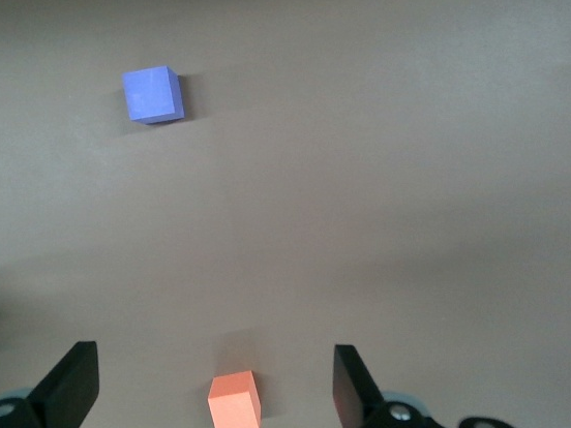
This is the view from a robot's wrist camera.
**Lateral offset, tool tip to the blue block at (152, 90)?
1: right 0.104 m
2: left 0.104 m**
2

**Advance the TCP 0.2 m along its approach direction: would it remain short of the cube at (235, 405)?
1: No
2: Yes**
2

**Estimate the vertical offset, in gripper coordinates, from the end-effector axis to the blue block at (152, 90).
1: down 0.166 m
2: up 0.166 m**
2

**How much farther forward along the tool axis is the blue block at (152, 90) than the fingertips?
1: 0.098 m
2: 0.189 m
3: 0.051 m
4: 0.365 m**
4

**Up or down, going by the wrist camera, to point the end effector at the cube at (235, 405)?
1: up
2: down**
2

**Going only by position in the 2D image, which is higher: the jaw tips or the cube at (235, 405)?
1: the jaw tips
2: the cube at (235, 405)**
1

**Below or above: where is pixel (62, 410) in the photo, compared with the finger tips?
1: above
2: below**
2

